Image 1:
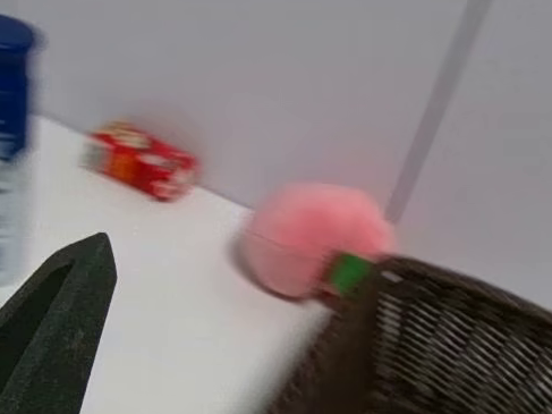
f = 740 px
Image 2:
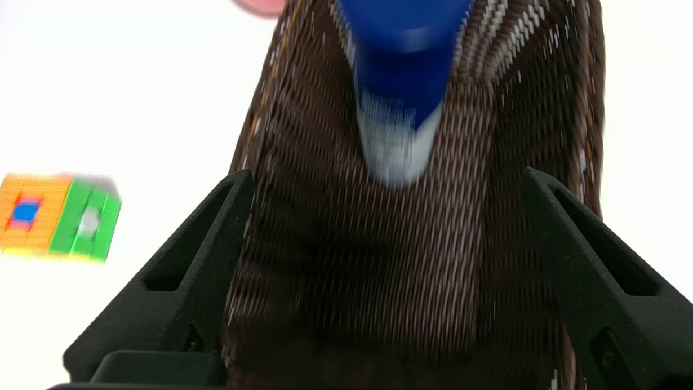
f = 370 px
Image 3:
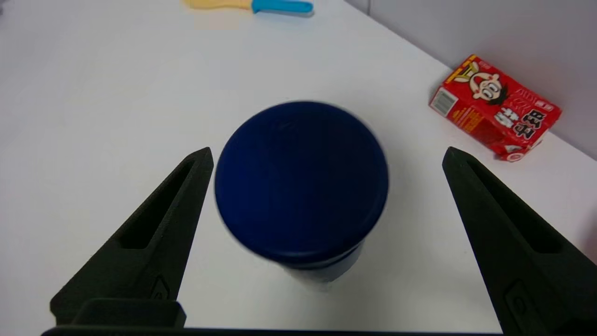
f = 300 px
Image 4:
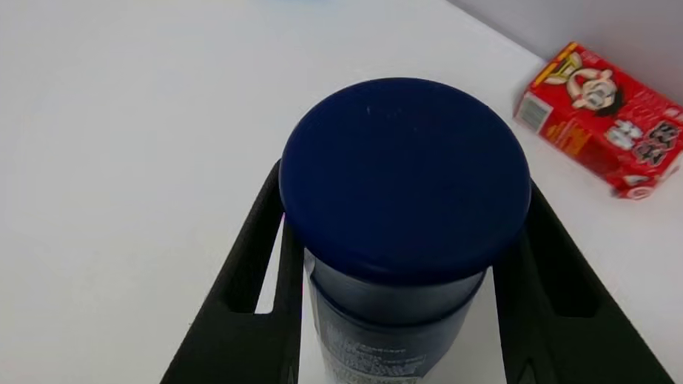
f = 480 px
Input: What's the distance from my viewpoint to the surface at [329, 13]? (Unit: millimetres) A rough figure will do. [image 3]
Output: ~394 millimetres
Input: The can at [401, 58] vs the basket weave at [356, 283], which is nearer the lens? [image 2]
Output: the can
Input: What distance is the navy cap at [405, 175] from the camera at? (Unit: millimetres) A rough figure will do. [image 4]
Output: ~107 millimetres
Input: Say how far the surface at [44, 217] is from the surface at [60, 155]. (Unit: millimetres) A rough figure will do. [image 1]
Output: ~108 millimetres
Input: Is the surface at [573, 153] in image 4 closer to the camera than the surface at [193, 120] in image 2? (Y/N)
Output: Y
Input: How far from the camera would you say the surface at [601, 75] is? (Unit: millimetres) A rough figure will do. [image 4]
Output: ~293 millimetres
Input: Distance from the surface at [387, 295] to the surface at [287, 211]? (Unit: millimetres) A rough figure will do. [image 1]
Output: ~121 millimetres
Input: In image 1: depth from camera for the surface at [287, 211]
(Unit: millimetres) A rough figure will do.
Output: ~581 millimetres
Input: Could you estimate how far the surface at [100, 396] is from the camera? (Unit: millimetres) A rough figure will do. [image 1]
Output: ~464 millimetres
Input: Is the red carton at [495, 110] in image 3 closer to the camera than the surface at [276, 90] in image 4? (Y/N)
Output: Y
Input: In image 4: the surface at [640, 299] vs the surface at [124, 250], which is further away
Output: the surface at [124, 250]
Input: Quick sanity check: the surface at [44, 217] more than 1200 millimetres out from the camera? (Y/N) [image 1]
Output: N
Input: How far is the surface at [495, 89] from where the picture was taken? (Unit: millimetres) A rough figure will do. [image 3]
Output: ~271 millimetres
